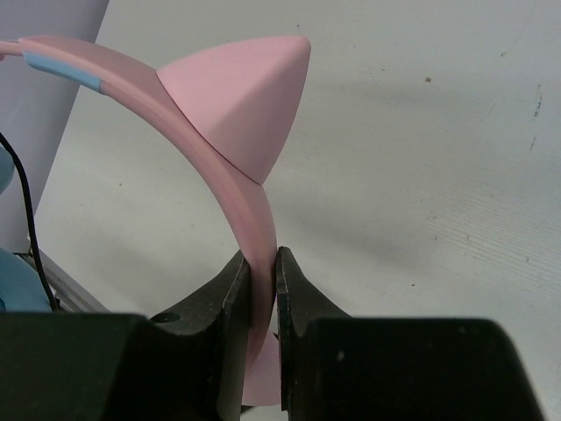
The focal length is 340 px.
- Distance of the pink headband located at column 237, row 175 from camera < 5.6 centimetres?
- no
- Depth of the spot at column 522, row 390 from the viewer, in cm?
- ~3.1 centimetres
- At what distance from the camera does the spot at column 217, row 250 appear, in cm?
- ~50.1 centimetres
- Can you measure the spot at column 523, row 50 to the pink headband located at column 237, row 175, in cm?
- ~38.4 centimetres
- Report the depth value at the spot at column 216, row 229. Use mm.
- ~506 millimetres
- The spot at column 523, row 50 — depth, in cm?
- ~34.5 centimetres
